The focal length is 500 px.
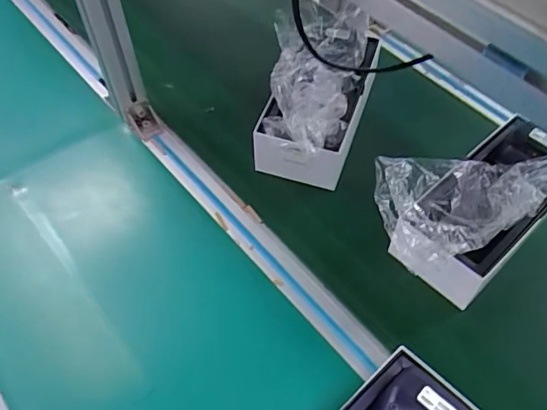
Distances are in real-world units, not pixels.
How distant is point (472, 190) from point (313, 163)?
0.204m

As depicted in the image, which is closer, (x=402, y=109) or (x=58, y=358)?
(x=58, y=358)

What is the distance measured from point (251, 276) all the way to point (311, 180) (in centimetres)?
16.0

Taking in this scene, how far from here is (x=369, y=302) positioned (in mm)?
604

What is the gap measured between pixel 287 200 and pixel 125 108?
0.854 ft

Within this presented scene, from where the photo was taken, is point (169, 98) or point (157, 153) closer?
point (157, 153)

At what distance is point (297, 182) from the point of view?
0.695 metres

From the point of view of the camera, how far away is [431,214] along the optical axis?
0.550m

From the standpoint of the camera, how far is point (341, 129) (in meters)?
0.644

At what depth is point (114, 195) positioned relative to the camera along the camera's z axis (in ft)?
2.228

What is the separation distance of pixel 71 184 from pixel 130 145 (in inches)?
3.95

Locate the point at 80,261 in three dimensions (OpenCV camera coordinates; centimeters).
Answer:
(-25.4, 7.5, 66.6)

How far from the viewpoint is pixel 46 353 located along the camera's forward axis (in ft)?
2.048

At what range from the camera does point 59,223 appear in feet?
2.190

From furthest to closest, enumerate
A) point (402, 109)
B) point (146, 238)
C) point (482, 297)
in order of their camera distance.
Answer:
point (402, 109)
point (146, 238)
point (482, 297)

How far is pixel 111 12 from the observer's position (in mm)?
608

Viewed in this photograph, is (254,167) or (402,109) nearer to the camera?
(254,167)

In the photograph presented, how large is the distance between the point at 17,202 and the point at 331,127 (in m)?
0.431

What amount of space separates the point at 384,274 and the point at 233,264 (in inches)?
7.59

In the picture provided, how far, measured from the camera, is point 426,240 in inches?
20.66

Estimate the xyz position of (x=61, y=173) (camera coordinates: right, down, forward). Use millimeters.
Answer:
(-310, -46, 749)

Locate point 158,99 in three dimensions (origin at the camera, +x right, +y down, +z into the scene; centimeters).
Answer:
(-18.7, -17.2, 83.4)

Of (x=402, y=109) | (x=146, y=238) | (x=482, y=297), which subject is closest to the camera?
(x=482, y=297)
